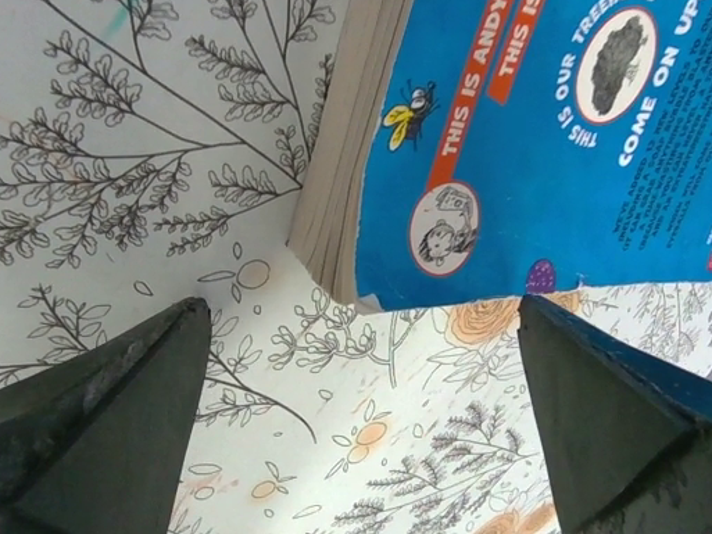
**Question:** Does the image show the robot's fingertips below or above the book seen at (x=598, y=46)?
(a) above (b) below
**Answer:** (b)

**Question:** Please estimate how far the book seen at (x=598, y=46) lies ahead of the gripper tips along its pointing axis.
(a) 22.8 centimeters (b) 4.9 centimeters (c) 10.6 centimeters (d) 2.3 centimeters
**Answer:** (b)

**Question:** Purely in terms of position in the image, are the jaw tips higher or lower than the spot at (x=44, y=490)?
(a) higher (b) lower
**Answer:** (a)

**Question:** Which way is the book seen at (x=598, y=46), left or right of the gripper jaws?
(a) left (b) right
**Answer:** (b)

